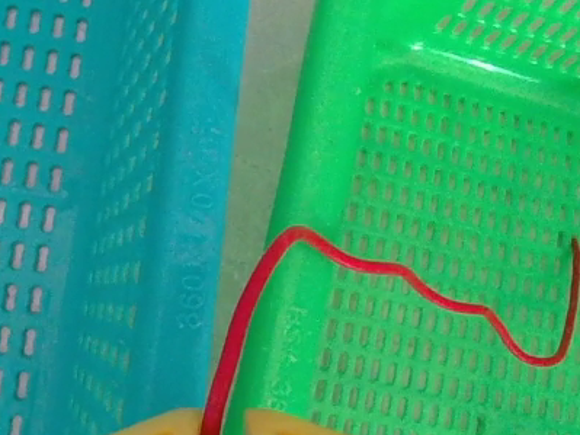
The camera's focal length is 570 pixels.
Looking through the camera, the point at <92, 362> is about 156 millimetres away.
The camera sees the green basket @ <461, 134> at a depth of 252 millimetres.
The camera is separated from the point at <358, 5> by 141 millimetres.
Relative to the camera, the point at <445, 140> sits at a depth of 250 millimetres.
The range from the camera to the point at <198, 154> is 116 millimetres.
